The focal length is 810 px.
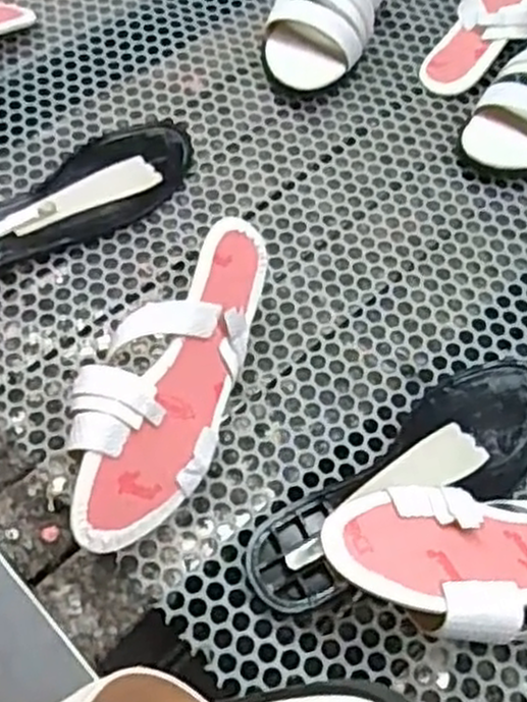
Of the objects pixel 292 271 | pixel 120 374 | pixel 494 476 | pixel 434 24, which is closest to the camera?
pixel 120 374

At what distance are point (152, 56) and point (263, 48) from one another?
109 mm

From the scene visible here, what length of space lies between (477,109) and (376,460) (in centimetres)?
33.9

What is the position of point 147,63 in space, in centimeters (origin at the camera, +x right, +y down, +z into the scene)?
(-11.1, -27.5, 76.7)

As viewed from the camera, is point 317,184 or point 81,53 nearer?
point 317,184

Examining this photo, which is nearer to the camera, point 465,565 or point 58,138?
point 465,565

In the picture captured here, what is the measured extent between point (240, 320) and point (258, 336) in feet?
0.186

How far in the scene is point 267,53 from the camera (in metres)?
0.743

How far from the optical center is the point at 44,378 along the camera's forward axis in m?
0.597

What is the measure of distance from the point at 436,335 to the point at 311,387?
0.355 ft

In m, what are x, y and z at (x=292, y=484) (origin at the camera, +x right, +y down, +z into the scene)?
(0.020, 0.093, 0.562)

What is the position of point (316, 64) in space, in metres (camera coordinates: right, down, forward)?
(0.049, -0.262, 0.729)

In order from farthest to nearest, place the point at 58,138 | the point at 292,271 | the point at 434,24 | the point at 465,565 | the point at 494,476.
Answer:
the point at 434,24, the point at 58,138, the point at 292,271, the point at 494,476, the point at 465,565

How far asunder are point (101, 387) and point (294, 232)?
0.238m

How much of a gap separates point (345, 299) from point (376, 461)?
5.38 inches

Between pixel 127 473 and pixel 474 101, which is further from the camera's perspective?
pixel 474 101

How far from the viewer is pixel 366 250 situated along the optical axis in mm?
657

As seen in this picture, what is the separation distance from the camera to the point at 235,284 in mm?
568

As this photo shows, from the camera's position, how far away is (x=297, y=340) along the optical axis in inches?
24.34

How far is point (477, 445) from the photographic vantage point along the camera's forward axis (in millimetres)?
574

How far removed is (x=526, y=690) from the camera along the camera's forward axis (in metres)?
0.497

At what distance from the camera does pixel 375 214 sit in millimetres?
676

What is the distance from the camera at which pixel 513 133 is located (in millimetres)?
688
